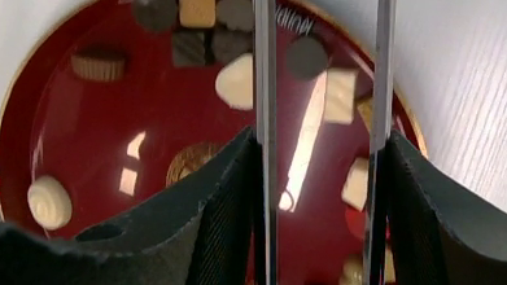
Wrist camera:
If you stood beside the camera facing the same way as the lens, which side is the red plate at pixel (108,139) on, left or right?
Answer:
left
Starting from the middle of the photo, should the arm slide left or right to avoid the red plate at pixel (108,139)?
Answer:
right
